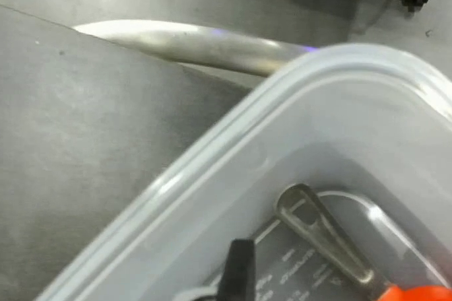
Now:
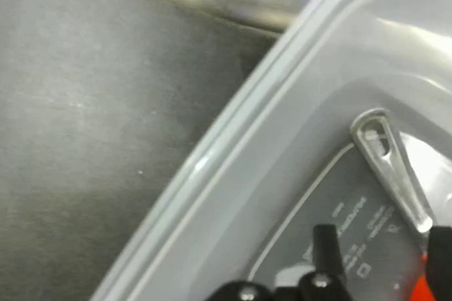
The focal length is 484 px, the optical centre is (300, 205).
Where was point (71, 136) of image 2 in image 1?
[87, 192]
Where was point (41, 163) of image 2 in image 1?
[58, 217]
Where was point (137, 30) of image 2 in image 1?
[148, 92]
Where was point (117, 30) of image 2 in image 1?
[129, 92]
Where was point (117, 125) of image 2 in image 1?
[129, 180]
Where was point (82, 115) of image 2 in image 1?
[97, 172]
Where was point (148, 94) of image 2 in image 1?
[158, 151]
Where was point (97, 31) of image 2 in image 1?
[111, 93]
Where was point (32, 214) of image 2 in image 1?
[50, 266]
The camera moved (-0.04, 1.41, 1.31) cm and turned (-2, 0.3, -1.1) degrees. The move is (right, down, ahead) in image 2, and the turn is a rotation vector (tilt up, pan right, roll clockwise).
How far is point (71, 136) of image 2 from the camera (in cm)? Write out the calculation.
Match in image 1: (87, 192)
Lens distortion: small
Without the rotation = (87, 192) rotated by (2, -0.3, 1.1) degrees = (84, 171)
Shift in y = 171 - 136 = 35 px
Pixels from centre = 171 - 205 = -34 px
Depth = (focal length * move down - pixels from centre * move ahead) / shift = (484 * 1.41 - (-34) * 1.31) / 35 = (682.44 - (-44.54)) / 35 = 726.98 / 35 = 20.8 cm
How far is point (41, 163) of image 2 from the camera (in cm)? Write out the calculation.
Match in image 1: (58, 217)
Lens distortion: small
Without the rotation = (58, 217) rotated by (2, -0.3, 1.1) degrees = (55, 195)
Shift in y = 195 - 163 = 32 px
Pixels from centre = 195 - 205 = -10 px
Depth = (focal length * move down - pixels from centre * move ahead) / shift = (484 * 1.41 - (-10) * 1.31) / 32 = (682.44 - (-13.1)) / 32 = 695.54 / 32 = 21.7 cm
